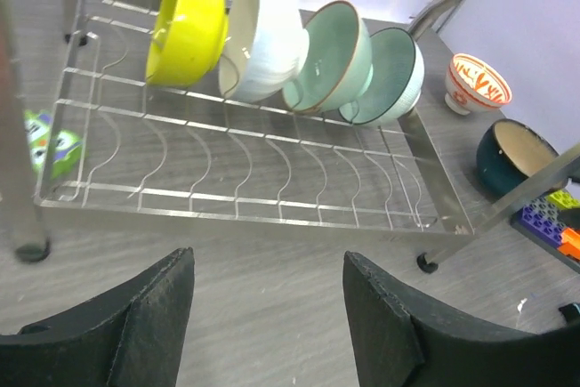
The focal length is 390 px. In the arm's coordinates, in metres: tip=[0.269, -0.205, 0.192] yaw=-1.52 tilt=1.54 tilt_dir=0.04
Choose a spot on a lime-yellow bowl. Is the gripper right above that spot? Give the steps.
Lime-yellow bowl: at (187, 40)
Spot straight below the gripper: (186, 379)
Gap right in the picture ≈ -0.053 m
Gap up in the picture ≈ 0.229 m
Picture right, in the arm's axes = (cos(yaw), sin(yaw)) = (cos(-1.52), sin(-1.52)) = (0.051, -0.999)
Picture up, in the arm's axes = (-sin(yaw), cos(yaw)) = (0.999, 0.051)
Move = gap right * picture right + gap up * picture up = -0.053 * (0.051, -0.999) + 0.229 * (0.999, 0.051) = (0.226, 0.065) m
Target = tip + move = (0.269, -0.205) + (0.226, 0.065) = (0.495, -0.140) m
Length of the move = sqrt(0.226^2 + 0.065^2) = 0.235 m
Lined up (within 0.02 m)? 0.235 >= 0.02, so no
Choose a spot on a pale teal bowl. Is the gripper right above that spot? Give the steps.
Pale teal bowl: at (337, 59)
Spot straight below the gripper: (186, 379)
Gap right in the picture ≈ 0.092 m
Gap up in the picture ≈ 0.290 m
Picture right, in the arm's axes = (cos(yaw), sin(yaw)) = (cos(-1.52), sin(-1.52)) = (0.051, -0.999)
Picture up, in the arm's axes = (-sin(yaw), cos(yaw)) = (0.999, 0.051)
Move = gap right * picture right + gap up * picture up = 0.092 * (0.051, -0.999) + 0.290 * (0.999, 0.051) = (0.294, -0.077) m
Target = tip + move = (0.269, -0.205) + (0.294, -0.077) = (0.563, -0.282) m
Length of the move = sqrt(0.294^2 + (-0.077)^2) = 0.304 m
Lined up (within 0.02 m)? 0.304 >= 0.02, so no
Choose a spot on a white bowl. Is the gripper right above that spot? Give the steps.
White bowl: at (266, 44)
Spot straight below the gripper: (186, 379)
Gap right in the picture ≈ 0.011 m
Gap up in the picture ≈ 0.240 m
Picture right, in the arm's axes = (cos(yaw), sin(yaw)) = (cos(-1.52), sin(-1.52)) = (0.051, -0.999)
Picture up, in the arm's axes = (-sin(yaw), cos(yaw)) = (0.999, 0.051)
Move = gap right * picture right + gap up * picture up = 0.011 * (0.051, -0.999) + 0.240 * (0.999, 0.051) = (0.240, 0.001) m
Target = tip + move = (0.269, -0.205) + (0.240, 0.001) = (0.509, -0.204) m
Length of the move = sqrt(0.240^2 + 0.001^2) = 0.240 m
Lined up (within 0.02 m)? 0.240 >= 0.02, so no
